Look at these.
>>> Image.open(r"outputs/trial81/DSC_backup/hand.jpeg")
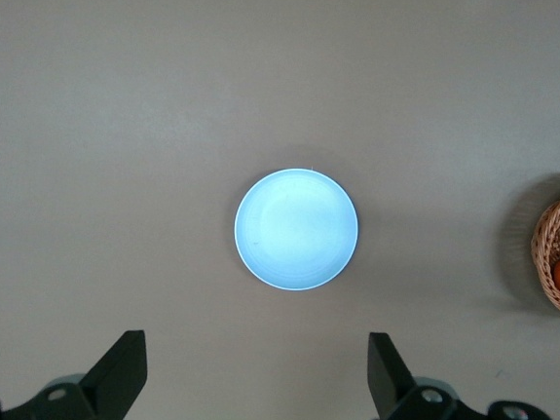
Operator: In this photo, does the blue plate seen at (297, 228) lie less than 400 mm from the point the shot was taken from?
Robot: No.
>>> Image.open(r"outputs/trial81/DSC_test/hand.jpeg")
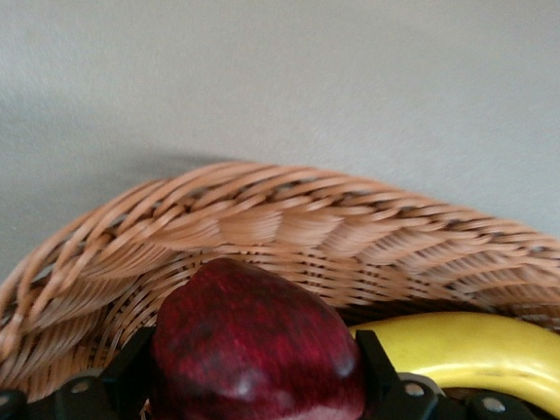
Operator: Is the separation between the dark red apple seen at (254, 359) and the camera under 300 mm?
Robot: Yes.
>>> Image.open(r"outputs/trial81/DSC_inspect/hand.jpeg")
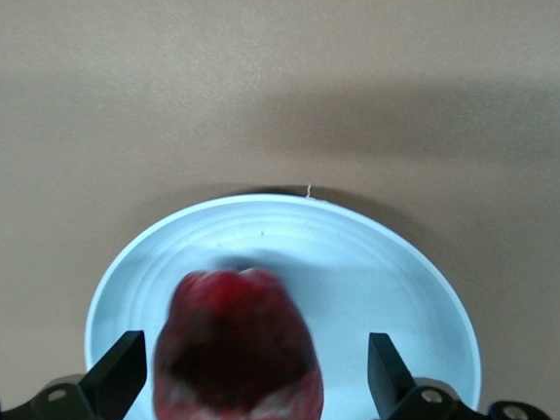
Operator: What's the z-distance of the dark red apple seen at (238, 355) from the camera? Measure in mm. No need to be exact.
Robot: Around 136 mm.
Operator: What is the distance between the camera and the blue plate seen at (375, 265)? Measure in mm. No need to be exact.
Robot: Around 178 mm.
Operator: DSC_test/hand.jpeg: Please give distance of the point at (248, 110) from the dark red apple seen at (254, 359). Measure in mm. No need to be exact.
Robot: Around 124 mm.
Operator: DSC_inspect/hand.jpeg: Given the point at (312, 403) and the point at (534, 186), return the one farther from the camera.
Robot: The point at (534, 186).
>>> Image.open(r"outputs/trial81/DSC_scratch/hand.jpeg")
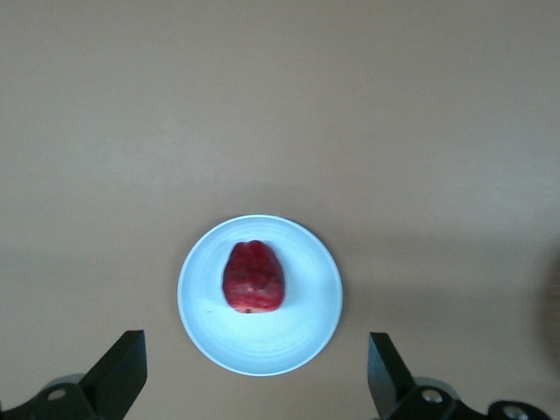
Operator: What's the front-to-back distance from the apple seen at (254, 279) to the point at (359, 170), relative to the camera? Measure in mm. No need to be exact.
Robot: Around 62 mm.
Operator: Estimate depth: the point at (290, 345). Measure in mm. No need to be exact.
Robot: Around 471 mm.
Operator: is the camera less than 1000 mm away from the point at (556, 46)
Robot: Yes.
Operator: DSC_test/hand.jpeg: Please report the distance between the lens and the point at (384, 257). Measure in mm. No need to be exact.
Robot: Around 191 mm.
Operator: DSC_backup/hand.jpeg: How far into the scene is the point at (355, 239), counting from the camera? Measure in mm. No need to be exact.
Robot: Around 610 mm.
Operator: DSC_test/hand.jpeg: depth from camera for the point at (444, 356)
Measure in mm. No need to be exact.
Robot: Around 188 mm.
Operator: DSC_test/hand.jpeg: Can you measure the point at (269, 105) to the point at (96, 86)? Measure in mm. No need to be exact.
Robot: Around 82 mm.
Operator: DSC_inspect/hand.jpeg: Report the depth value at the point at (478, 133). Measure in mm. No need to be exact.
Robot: Around 169 mm.
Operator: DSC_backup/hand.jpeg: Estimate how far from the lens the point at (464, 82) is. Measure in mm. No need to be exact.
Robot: Around 608 mm.
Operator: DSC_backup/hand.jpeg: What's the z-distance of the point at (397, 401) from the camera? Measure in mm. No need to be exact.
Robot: Around 112 mm.
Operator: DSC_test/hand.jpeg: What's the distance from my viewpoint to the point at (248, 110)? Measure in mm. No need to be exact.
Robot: Around 192 mm.
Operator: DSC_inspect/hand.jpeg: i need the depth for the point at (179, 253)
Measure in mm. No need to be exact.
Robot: Around 189 mm.
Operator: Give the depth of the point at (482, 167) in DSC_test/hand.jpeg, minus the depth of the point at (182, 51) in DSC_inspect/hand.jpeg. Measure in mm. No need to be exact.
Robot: 54 mm.
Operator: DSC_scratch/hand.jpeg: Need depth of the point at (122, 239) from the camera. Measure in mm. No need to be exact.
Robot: Around 491 mm.
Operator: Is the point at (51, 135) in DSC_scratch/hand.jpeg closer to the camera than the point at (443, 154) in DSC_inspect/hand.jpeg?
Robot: No.
